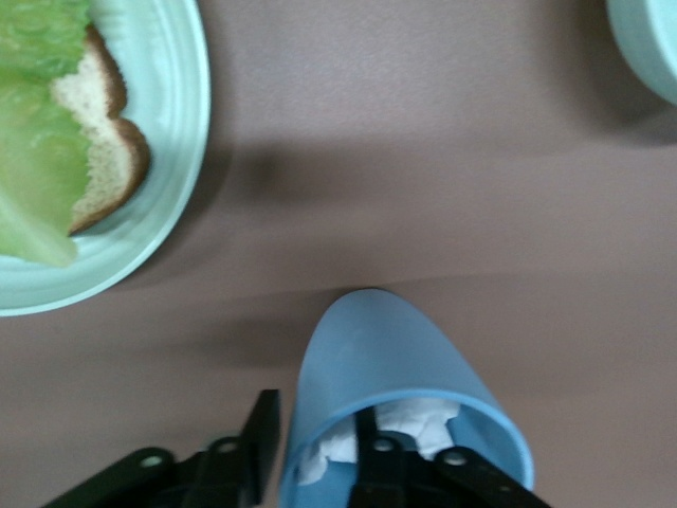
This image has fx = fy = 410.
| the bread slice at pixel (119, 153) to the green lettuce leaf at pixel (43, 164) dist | 3 centimeters |
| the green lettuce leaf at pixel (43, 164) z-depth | 15 centimeters |
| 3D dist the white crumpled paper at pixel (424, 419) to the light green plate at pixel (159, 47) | 18 centimeters |
